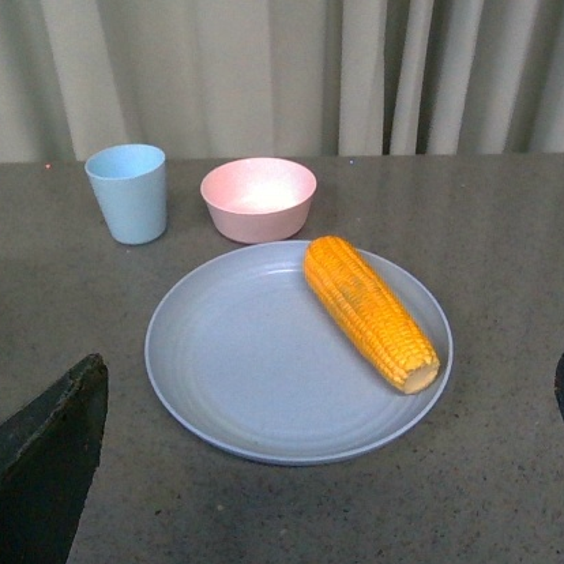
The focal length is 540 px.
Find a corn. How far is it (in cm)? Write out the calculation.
Pixel: (356, 296)
Endpoints: (346, 332), (394, 294)
Span in pixels = √((394 − 346)² + (332 − 294)²) = 61 px
True span ≈ 4.6 cm
Depth = focal length × true span / span in pixels = 540 × 4.6 / 61 = 40.7 cm
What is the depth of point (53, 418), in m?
0.08
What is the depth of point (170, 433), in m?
0.36
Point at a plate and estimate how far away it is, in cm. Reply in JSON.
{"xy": [249, 364], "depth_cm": 40.8}
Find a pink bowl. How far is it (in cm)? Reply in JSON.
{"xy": [259, 198], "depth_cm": 61.1}
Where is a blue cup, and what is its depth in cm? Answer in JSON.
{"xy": [126, 184], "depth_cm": 50.4}
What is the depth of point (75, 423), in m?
0.09
